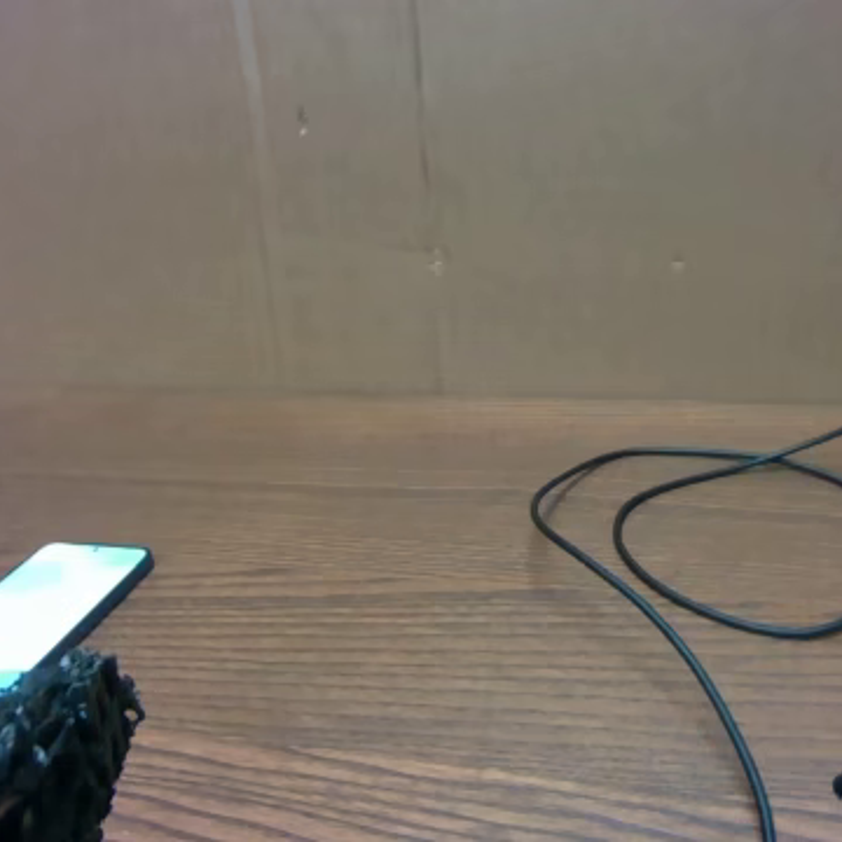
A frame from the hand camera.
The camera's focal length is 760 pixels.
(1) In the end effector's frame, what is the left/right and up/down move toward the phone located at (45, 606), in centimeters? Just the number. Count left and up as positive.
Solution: (24.7, -18.8)
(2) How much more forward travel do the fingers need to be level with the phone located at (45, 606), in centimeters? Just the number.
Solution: 25.1
